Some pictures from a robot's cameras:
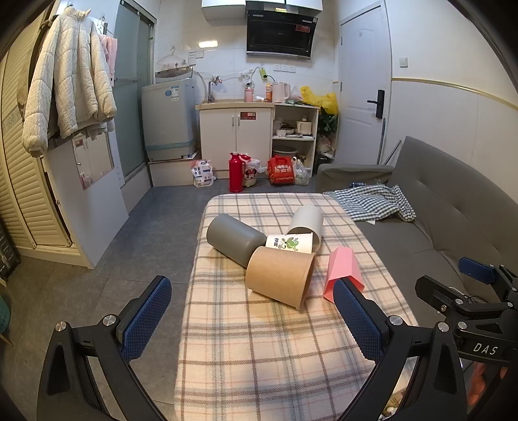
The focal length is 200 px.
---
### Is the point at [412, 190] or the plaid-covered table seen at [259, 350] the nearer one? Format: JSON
{"estimate": "plaid-covered table seen at [259, 350]"}

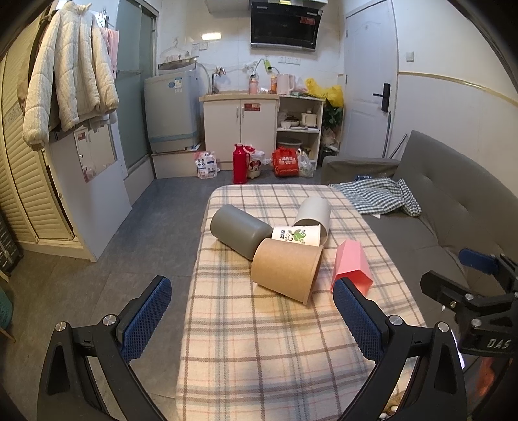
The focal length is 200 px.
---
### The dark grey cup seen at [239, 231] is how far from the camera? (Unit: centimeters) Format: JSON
{"estimate_cm": 32.7}

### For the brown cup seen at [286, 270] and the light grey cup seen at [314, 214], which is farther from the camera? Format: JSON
{"estimate": "light grey cup"}

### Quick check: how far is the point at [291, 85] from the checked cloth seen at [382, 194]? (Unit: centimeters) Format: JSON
{"estimate_cm": 146.0}

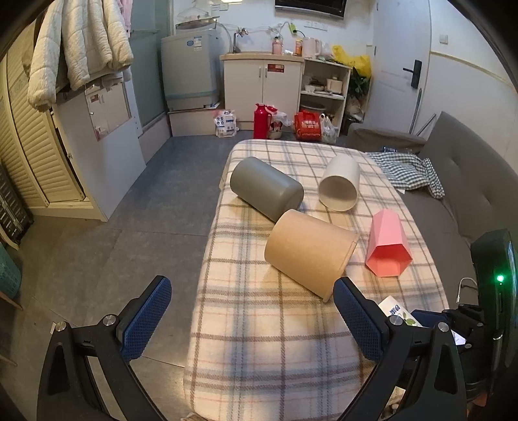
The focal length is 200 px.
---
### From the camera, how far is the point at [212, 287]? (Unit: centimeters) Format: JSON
{"estimate_cm": 23.3}

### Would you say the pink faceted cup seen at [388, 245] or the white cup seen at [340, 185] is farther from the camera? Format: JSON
{"estimate": "white cup"}

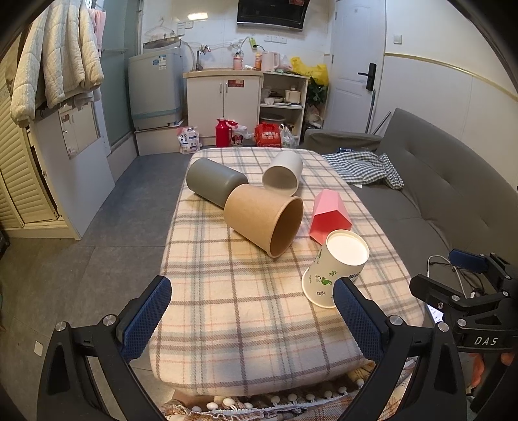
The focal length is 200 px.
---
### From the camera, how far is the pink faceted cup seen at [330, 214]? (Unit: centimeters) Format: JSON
{"estimate_cm": 27.0}

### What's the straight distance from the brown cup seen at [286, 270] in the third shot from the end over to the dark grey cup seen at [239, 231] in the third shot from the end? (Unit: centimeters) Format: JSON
{"estimate_cm": 11.0}

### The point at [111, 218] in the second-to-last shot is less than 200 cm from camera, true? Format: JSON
{"estimate": true}

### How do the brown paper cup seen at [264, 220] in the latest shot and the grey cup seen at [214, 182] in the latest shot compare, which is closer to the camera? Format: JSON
{"estimate": "brown paper cup"}

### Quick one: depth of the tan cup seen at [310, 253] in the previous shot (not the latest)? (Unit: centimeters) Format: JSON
{"estimate_cm": 18.8}

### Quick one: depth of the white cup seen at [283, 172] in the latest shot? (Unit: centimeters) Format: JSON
{"estimate_cm": 38.2}

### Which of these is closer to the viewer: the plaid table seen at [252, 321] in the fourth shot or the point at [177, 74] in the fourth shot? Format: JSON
{"estimate": "plaid table seen at [252, 321] in the fourth shot"}

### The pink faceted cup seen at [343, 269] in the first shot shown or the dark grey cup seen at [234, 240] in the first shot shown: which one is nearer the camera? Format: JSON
{"estimate": "pink faceted cup"}

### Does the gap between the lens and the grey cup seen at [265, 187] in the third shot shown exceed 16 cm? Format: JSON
{"estimate": true}

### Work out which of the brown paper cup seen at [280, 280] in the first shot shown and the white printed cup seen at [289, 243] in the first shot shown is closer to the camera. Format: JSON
{"estimate": "brown paper cup"}

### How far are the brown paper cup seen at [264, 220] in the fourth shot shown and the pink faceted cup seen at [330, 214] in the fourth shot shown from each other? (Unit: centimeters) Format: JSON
{"estimate_cm": 10.4}

